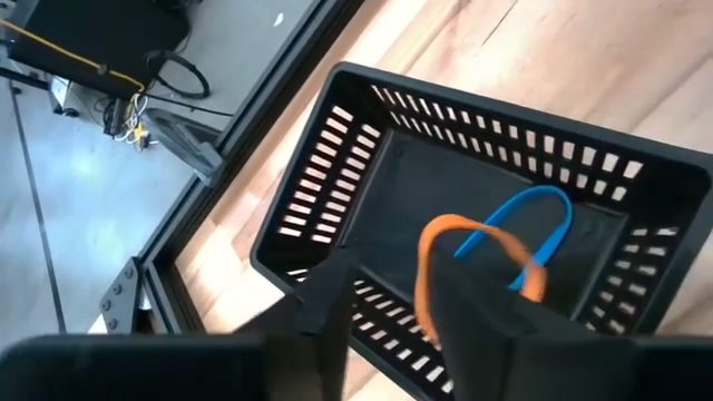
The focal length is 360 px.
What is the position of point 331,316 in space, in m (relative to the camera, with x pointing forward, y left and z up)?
(0.070, 0.005, -0.022)

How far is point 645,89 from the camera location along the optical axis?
0.158 meters

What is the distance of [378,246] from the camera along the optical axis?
0.211 metres

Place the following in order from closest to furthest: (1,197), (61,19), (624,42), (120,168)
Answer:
(624,42) → (61,19) → (120,168) → (1,197)

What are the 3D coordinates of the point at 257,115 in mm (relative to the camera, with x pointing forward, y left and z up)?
(266, 75, 65)

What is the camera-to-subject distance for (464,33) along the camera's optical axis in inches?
8.20

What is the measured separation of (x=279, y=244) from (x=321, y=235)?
2.9 centimetres

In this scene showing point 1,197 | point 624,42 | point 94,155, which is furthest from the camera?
point 1,197

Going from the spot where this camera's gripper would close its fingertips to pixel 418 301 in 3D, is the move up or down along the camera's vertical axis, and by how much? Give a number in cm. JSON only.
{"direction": "down", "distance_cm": 3.1}

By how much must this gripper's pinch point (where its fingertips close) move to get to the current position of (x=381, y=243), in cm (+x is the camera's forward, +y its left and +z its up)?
(10.1, -0.3, -0.4)

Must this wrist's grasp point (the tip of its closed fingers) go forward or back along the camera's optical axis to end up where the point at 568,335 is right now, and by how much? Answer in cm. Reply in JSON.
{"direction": "back", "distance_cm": 5.4}

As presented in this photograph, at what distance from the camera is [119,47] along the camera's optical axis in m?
1.793

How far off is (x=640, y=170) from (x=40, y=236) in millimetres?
3365

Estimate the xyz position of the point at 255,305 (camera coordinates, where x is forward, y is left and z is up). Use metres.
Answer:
(0.259, 0.075, -0.073)

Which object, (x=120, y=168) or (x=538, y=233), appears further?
(x=120, y=168)

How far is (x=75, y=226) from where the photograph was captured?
2.273m

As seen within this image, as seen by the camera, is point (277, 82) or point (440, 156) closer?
point (440, 156)

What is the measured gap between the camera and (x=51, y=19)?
154.0 centimetres

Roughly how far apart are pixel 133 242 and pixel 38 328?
112.5 cm

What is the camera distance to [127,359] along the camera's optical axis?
0.115ft

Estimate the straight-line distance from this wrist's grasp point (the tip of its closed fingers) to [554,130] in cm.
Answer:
7.6

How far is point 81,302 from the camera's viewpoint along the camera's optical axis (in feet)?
6.767

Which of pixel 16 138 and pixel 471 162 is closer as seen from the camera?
pixel 471 162

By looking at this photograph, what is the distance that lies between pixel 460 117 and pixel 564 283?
87 mm

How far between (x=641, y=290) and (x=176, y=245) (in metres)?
0.314

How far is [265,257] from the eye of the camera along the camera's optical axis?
19.0 cm

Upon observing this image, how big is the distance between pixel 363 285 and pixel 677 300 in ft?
0.457
